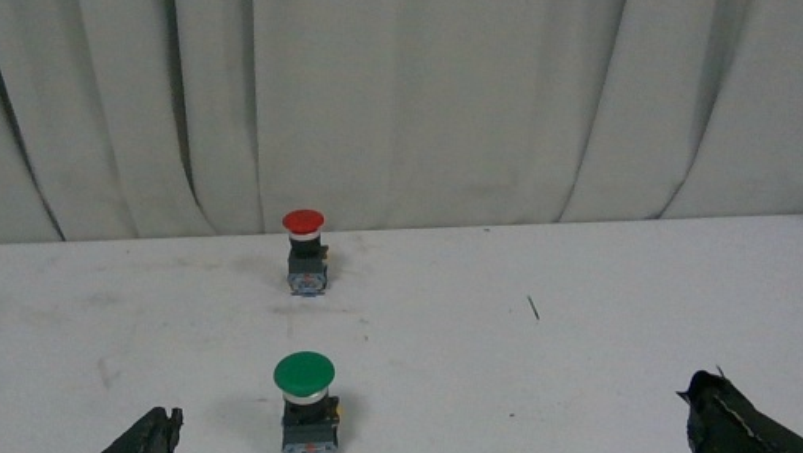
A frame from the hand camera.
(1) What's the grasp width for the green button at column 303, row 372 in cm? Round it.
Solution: 4 cm
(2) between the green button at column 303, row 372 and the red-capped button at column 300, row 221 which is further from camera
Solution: The red-capped button
